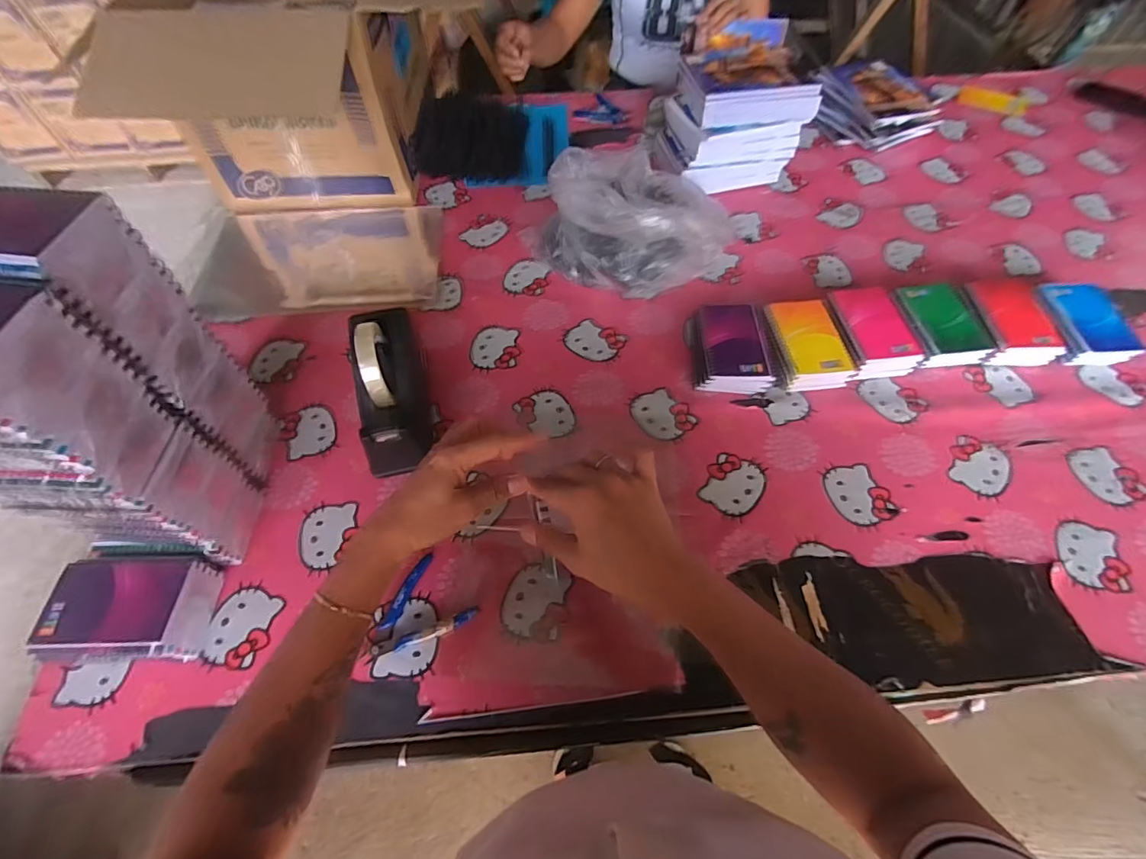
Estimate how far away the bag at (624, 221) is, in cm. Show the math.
Endpoints: (537, 233), (735, 233)
Physical size ≈ 30.9 cm
Apparent size = 735 − 537 = 198 px
Focal length ≈ 500 px
Depth = focal length × physical size / apparent size = 500 × 30.9 / 198 = 78.0 cm
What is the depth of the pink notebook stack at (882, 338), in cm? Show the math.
Endpoints: (861, 288), (895, 376)
Physical size ≈ 13.5 cm
Apparent size = √((895 − 861)² + (376 − 288)²) = 94 px
Depth = focal length × physical size / apparent size = 500 × 13.5 / 94 = 71.8 cm
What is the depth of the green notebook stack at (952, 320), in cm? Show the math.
Endpoints: (930, 284), (969, 364)
Physical size ≈ 12.9 cm
Apparent size = √((969 − 930)² + (364 − 284)²) = 89 px
Depth = focal length × physical size / apparent size = 500 × 12.9 / 89 = 72.5 cm
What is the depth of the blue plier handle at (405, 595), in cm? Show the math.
Endpoints: (426, 554), (383, 629)
Physical size ≈ 9.6 cm
Apparent size = √((426 − 383)² + (629 − 554)²) = 86 px
Depth = focal length × physical size / apparent size = 500 × 9.6 / 86 = 55.8 cm
